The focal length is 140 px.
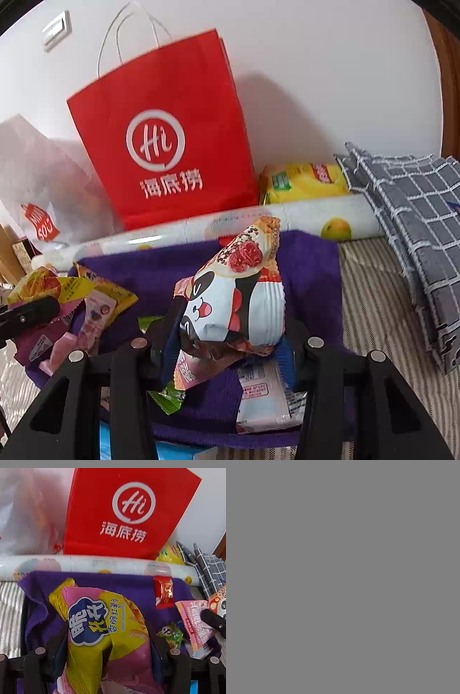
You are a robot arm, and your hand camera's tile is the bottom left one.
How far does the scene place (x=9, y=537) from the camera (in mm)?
176

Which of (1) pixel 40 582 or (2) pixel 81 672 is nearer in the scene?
(2) pixel 81 672

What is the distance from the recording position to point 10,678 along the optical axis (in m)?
0.049

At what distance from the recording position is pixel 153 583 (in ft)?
0.949

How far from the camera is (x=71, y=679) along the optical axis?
3.03 inches

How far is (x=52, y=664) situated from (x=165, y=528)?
30.9 cm

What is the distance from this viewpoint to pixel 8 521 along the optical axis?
0.156 meters

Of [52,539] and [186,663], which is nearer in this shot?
[186,663]

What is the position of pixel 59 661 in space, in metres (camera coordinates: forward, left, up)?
(0.070, 0.032, -0.047)

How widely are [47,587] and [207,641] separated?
0.320 metres

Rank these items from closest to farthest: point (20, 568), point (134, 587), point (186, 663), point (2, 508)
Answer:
point (186, 663)
point (2, 508)
point (20, 568)
point (134, 587)

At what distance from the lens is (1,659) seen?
0.175 ft

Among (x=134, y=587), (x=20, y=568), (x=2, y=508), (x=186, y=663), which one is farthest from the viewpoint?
(x=134, y=587)

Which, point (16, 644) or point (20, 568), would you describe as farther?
point (20, 568)

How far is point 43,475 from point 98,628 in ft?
1.135

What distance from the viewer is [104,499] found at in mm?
216

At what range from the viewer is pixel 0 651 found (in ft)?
0.420

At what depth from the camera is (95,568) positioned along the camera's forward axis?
243 millimetres

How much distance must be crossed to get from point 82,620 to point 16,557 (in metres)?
0.186

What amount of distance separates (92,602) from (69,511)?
191mm

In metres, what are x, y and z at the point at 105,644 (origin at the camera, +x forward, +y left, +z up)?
(0.078, 0.004, -0.038)

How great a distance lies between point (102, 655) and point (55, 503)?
345 millimetres

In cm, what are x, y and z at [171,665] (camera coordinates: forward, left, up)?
(6.5, -3.4, -4.7)
